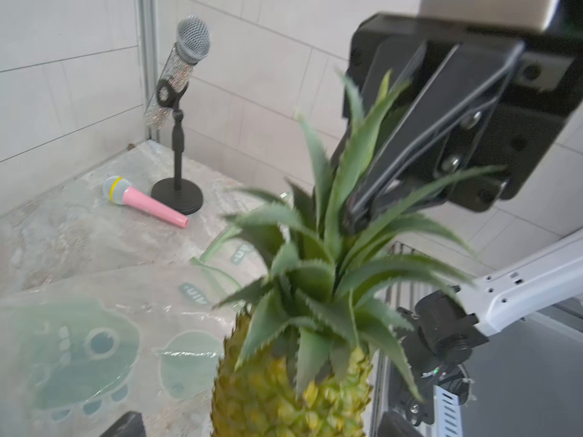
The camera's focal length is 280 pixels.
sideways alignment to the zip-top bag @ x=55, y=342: 28.7cm to the left
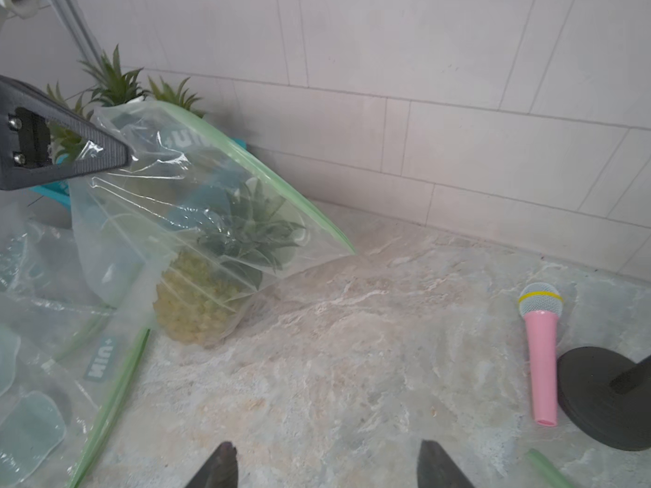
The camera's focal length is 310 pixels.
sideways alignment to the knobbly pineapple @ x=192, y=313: 17.5cm to the left
